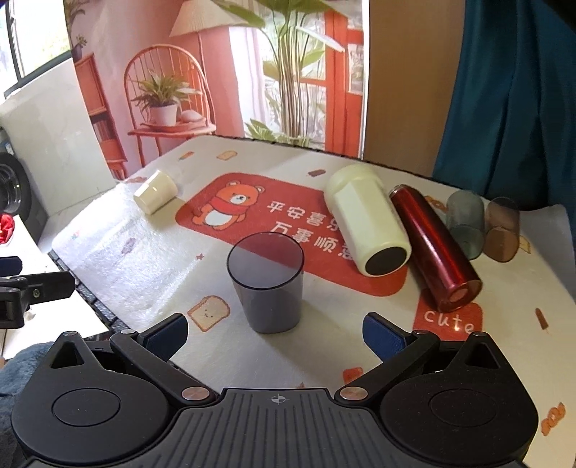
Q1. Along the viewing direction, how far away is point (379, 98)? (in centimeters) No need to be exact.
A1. 58 cm or so.

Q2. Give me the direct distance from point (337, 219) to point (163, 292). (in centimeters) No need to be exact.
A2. 25 cm or so.

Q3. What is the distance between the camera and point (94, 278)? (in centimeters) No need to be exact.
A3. It's roughly 35 cm from the lens.

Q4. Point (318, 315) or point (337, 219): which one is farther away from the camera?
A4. Point (337, 219).

